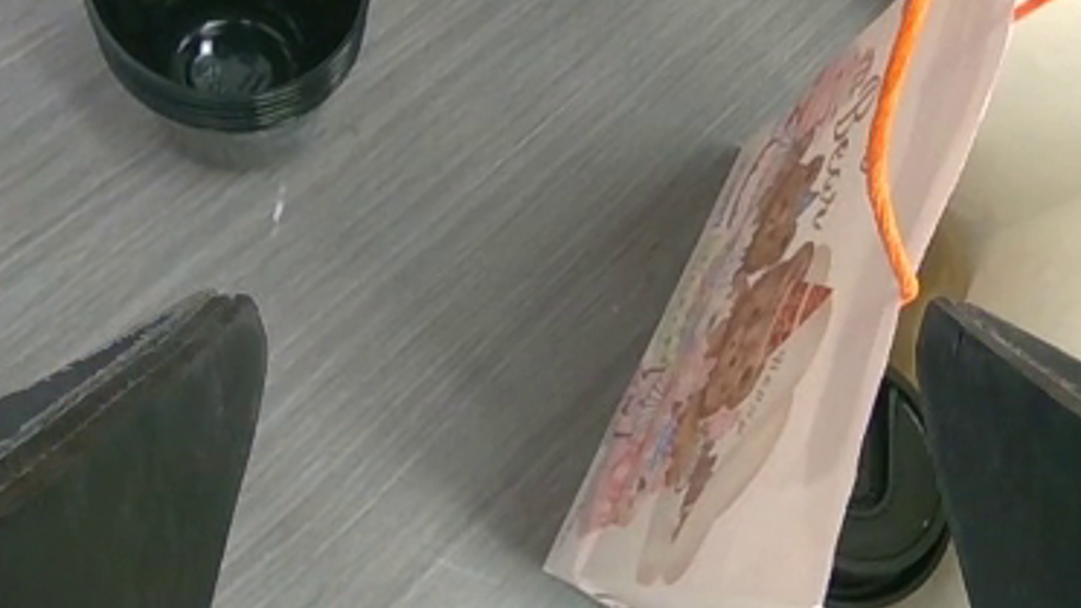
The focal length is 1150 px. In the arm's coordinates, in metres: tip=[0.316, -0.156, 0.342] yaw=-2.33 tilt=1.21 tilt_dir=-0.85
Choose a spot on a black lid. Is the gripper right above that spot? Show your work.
Black lid: pixel (890, 542)
Where the gripper would land: (390, 482)
Error right in the image ≈ 0.149 m
Error up in the image ≈ -0.024 m
Image right, in the arm's axes = (cos(yaw), sin(yaw)) = (cos(-2.33), sin(-2.33)) = (-0.688, -0.725)
Image up, in the arm's axes = (-sin(yaw), cos(yaw)) = (0.725, -0.688)
Move = error right · image right + error up · image up = 0.149 · (-0.688, -0.725) + (-0.024) · (0.725, -0.688) = (-0.120, -0.092) m
Target = tip + move = (0.316, -0.156) + (-0.120, -0.092) = (0.196, -0.248) m
Length of the move = √((-0.120)² + (-0.092)²) = 0.151 m
Lined up (within 0.02 m)? 0.151 ≥ 0.02, so no
